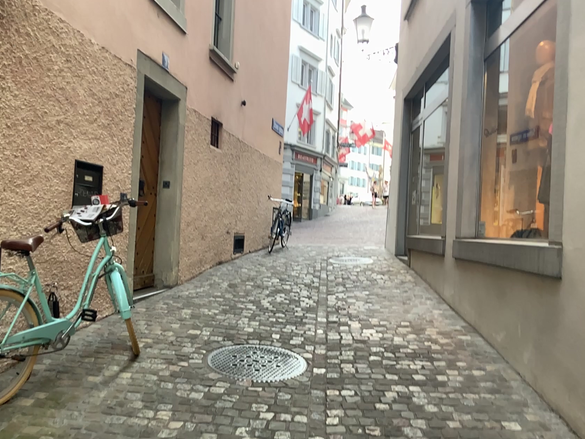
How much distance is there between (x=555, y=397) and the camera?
10.5 feet

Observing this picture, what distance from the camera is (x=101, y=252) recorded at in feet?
12.0

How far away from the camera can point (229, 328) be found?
182 inches

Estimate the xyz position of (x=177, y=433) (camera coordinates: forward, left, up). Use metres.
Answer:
(2.74, 0.57, -1.05)

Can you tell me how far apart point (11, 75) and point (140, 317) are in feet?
7.61

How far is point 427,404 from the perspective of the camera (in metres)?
3.24

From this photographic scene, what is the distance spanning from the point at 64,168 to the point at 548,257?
3250 mm

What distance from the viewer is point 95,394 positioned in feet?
10.3

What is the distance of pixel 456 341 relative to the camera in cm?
446

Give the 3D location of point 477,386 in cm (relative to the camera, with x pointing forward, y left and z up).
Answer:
(351, -115, -104)

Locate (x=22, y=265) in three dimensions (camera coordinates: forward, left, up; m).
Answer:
(3.29, 1.60, -0.27)

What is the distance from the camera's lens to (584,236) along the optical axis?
2950mm

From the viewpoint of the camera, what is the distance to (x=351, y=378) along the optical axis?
3.65 metres

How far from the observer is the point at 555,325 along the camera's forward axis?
327cm

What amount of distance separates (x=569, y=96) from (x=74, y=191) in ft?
10.9

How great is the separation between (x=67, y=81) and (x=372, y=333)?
306 cm

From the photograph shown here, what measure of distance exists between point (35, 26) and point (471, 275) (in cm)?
394

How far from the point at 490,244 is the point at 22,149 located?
3448 millimetres
